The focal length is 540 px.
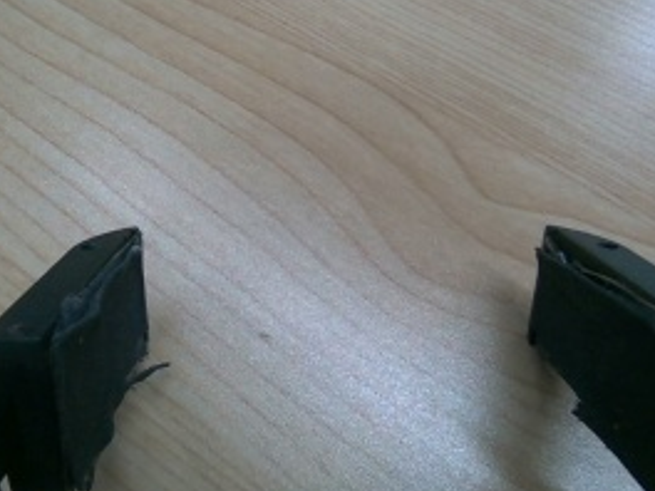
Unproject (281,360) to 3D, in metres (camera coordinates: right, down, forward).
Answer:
(-0.009, 0.022, 0.104)

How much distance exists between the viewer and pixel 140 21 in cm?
14.1

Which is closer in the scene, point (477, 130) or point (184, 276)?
point (184, 276)

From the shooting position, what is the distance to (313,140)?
0.415 ft

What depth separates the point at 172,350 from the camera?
0.103 metres

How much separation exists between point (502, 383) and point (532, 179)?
0.047m

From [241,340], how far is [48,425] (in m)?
0.048

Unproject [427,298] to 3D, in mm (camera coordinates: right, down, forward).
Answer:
(20, 11, 111)

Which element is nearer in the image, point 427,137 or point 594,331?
point 594,331

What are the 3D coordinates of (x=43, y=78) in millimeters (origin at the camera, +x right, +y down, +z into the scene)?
(-72, -43, 131)

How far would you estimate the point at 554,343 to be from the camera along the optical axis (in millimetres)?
92

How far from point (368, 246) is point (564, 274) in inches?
1.66

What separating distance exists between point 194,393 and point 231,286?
0.073ft

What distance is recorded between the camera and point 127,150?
0.402ft

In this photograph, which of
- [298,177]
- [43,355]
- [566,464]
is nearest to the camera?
[43,355]

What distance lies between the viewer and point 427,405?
0.102 m

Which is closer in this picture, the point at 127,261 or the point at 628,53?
the point at 127,261

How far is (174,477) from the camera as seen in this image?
94mm

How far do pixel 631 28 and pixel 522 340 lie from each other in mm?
97

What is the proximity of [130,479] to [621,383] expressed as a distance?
0.079m

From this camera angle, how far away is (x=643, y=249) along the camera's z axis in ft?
0.388

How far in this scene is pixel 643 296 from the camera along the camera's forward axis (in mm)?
71

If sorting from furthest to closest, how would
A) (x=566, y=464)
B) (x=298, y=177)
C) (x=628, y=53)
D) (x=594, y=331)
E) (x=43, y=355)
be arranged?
(x=628, y=53)
(x=298, y=177)
(x=566, y=464)
(x=594, y=331)
(x=43, y=355)
